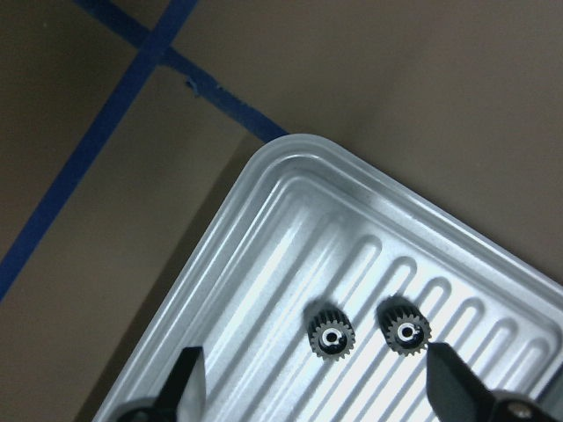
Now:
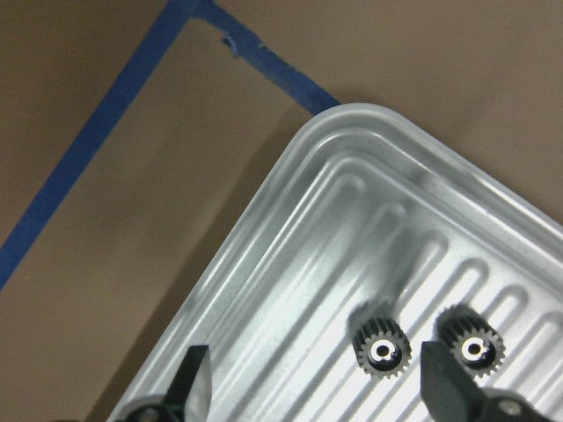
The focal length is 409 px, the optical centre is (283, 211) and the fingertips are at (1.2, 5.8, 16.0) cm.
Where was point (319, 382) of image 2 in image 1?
[281, 368]
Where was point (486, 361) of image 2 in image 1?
[417, 341]
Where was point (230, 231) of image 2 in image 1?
[199, 242]
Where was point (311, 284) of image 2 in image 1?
[270, 284]
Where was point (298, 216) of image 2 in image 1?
[256, 227]
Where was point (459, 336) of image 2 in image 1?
[393, 321]
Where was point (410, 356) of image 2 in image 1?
[354, 340]
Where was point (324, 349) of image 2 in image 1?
[284, 339]
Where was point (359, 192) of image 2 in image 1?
[306, 205]
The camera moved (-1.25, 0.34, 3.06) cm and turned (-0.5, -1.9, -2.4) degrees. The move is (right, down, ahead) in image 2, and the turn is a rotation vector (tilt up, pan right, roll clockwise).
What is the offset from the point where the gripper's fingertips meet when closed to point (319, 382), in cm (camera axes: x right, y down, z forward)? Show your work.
In image 1: (281, 368)
Lens distortion: small
Without the rotation = (281, 368) rotated by (0.5, 1.9, 2.4) degrees = (288, 364)
Disparity in x = 288 - 319 = -31 px
Pixels from centre = 288 - 283 = 5 px
Depth = (focal length × move right - pixels from centre × move ahead) / disparity = (409 × (-1.25) - 5 × 3.06) / (-31) = (-511.25 - 15.3) / (-31) = -526.55 / (-31) = 17.0 cm
Right of the camera = (x - centre x) × depth / focal length = (319 - 283) × 17.0 / 409 = 1.5 cm
Down from the camera = (y - centre y) × depth / focal length = (382 - 211) × 17.0 / 409 = 7.1 cm
From the fingertips = (right, down, depth) - fingertips = (1.5, 7.1, 17.0) - (1.2, 5.8, 16.0) = (0.3, 1.3, 1.0) cm
Between the fingers? maybe
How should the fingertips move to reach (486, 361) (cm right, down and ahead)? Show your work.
In image 1: (417, 341)
Lens distortion: small
Without the rotation = (417, 341) rotated by (0.5, 1.9, 2.4) degrees = (426, 344)
Disparity in x = 426 - 486 = -60 px
Pixels from centre = 426 - 283 = 143 px
Depth = (focal length × move right - pixels from centre × move ahead) / disparity = (409 × (-1.25) - 143 × 3.06) / (-60) = (-511.25 - 437.58) / (-60) = -948.83 / (-60) = 15.8 cm
Right of the camera = (x - centre x) × depth / focal length = (486 - 283) × 15.8 / 409 = 7.8 cm
Down from the camera = (y - centre y) × depth / focal length = (361 - 211) × 15.8 / 409 = 5.8 cm
From the fingertips = (right, down, depth) - fingertips = (7.8, 5.8, 15.8) - (1.2, 5.8, 16.0) = (6.6, 0.0, -0.2) cm
Between the fingers? no
